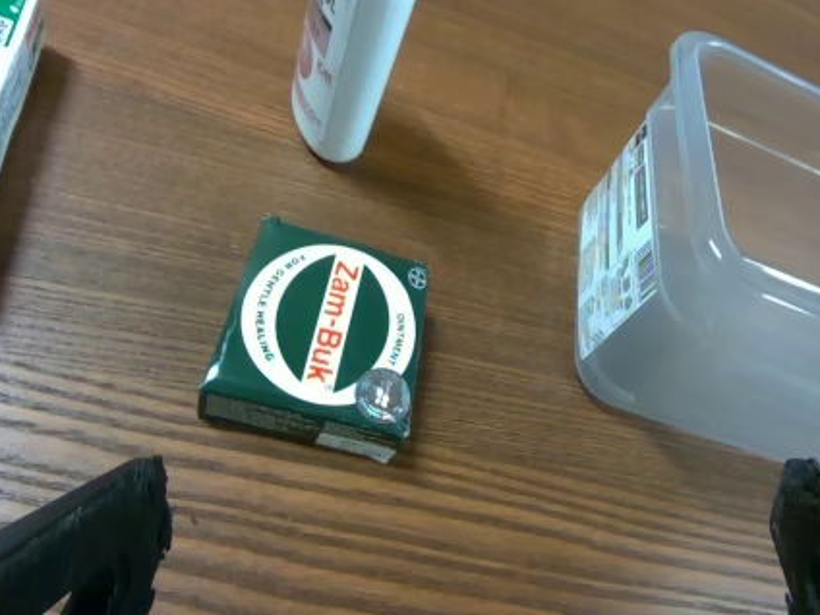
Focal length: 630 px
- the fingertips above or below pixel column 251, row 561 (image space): above
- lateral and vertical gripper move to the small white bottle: left 0.041 m, up 0.055 m
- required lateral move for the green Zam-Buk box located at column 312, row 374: left
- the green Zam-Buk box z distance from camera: 0.188 m
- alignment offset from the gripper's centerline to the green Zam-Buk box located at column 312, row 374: left 0.048 m, down 0.039 m
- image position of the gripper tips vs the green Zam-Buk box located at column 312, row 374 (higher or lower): lower
